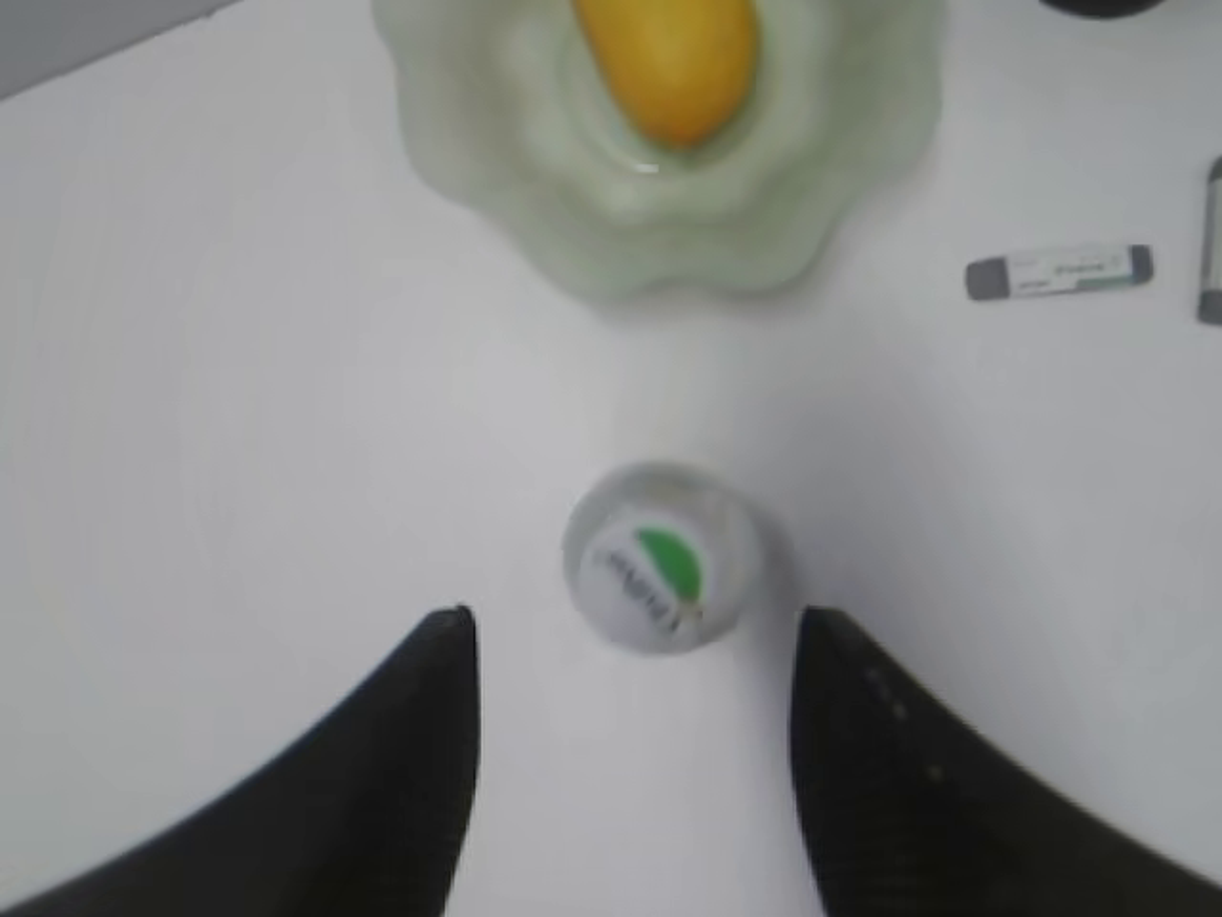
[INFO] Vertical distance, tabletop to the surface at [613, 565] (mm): 172
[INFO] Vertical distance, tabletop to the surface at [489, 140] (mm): 32
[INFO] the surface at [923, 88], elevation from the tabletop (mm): 48
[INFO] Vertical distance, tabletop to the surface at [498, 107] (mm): 22
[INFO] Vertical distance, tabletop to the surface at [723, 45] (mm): 50
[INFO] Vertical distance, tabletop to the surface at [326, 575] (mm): 0
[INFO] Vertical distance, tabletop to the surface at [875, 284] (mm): 0
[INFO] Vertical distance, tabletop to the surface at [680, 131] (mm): 33
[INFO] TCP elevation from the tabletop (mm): 256
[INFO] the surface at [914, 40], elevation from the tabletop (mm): 46
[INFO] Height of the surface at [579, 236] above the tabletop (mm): 18
